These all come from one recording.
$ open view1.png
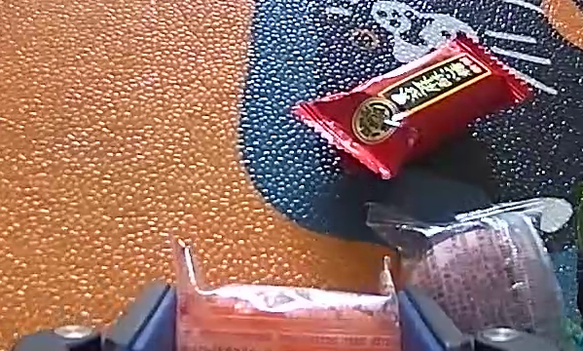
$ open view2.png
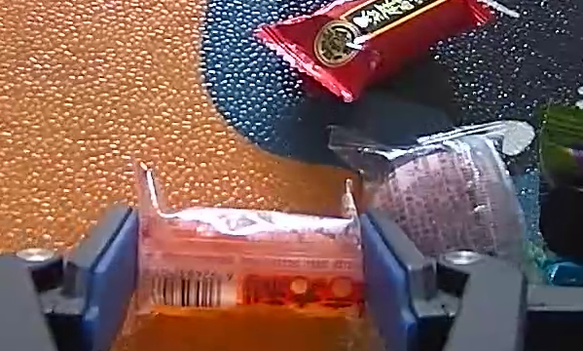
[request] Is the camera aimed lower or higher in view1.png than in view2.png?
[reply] Higher.
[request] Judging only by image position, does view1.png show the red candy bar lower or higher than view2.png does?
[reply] Lower.
